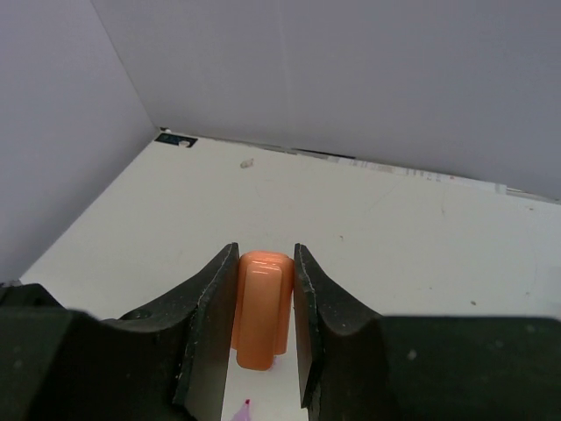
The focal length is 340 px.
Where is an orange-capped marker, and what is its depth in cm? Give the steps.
Pixel: (266, 274)
Edges: (256, 369), (268, 251)
Size in the image = √((268 - 256)² + (369 - 251)²) = 119 px
Physical size ≈ 4.5 cm
Depth = focal length × physical size / size in the image = 340 × 4.5 / 119 = 12.9 cm
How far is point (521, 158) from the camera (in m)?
0.55
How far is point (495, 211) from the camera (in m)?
0.55
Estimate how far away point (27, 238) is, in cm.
64.1
